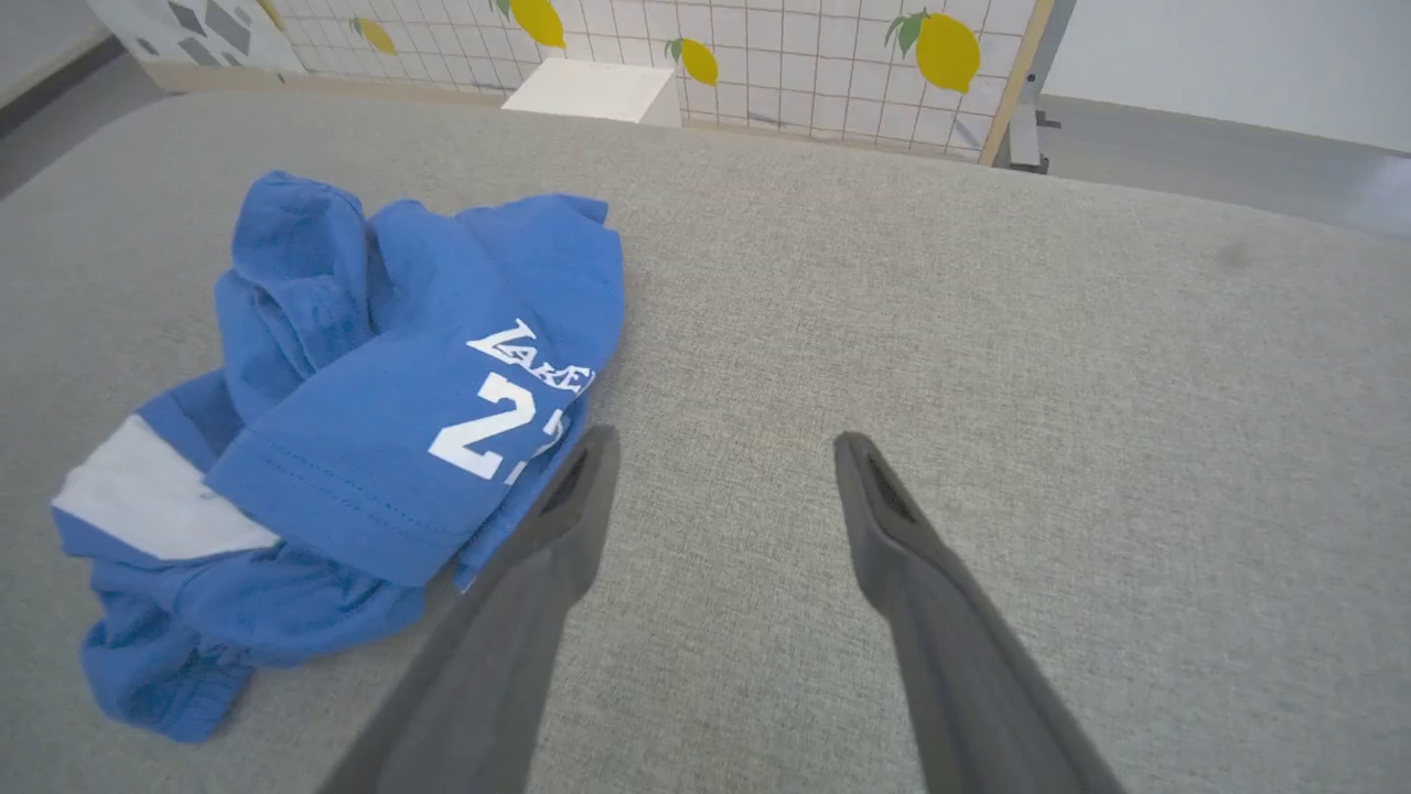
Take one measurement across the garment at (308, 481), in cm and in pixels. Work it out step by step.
Actual size ≈ 21.2 cm
Edge pixels: (151, 731), (481, 207)
Size in the image = sqrt((481 - 151)^2 + (731 - 207)^2) = 619 px
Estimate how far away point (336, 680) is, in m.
0.181
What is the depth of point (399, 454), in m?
0.160
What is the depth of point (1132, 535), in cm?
18.7
